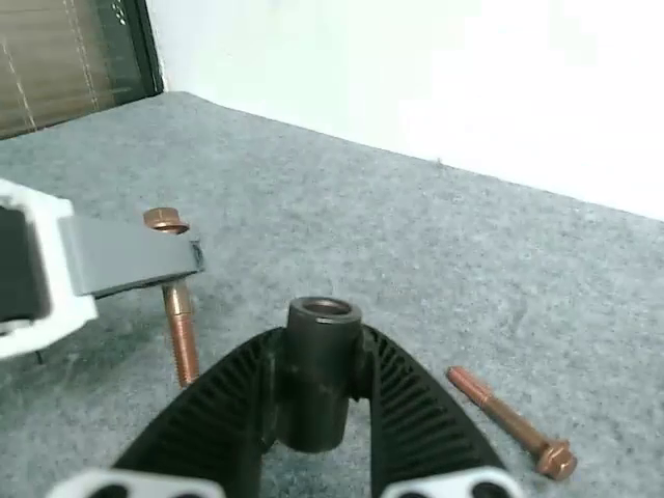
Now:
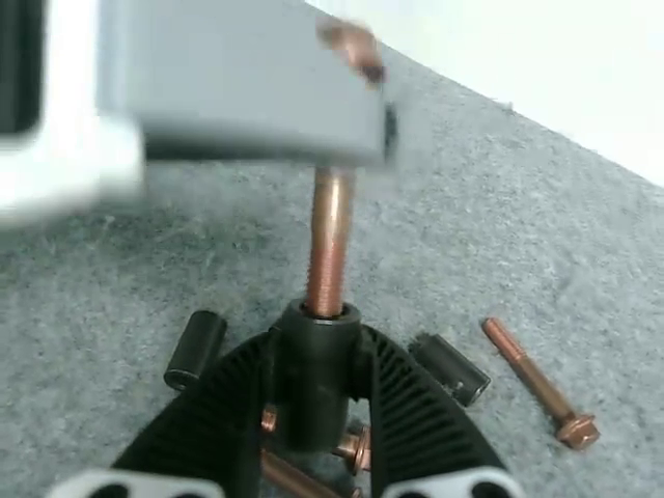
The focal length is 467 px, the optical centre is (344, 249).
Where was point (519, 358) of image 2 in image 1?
[487, 399]
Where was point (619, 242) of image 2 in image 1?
[563, 263]
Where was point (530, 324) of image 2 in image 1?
[494, 363]
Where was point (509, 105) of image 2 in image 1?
[438, 160]
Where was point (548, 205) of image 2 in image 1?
[490, 245]
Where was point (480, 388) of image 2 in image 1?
hidden
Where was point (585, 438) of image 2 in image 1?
[563, 466]
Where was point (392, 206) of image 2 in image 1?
[343, 280]
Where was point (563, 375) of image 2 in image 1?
[534, 406]
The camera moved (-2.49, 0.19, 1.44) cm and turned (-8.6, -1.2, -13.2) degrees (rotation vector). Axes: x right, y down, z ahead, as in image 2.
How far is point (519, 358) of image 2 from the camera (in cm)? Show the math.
Match in image 1: (487, 399)
Lens distortion: small
With the camera's turn undone = (487, 399) rotated by (8.6, 1.2, 13.2) degrees = (463, 354)
Shift in x = 463 - 519 = -56 px
Pixels from centre = 463 - 344 = 119 px
Depth = (focal length · move right - pixels from centre · move ahead) / shift = (467 · (-2.49) - 119 · 1.44) / (-56) = (-1162.83 - 171.36) / (-56) = -1334.19 / (-56) = 23.8 cm
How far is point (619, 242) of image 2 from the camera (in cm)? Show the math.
Match in image 1: (563, 263)
Lens distortion: small
With the camera's turn undone = (563, 263) rotated by (8.6, 1.2, 13.2) degrees = (574, 245)
Shift in x = 574 - 619 = -45 px
Pixels from centre = 574 - 344 = 230 px
Depth = (focal length · move right - pixels from centre · move ahead) / shift = (467 · (-2.49) - 230 · 1.44) / (-45) = (-1162.83 - 331.2) / (-45) = -1494.03 / (-45) = 33.2 cm
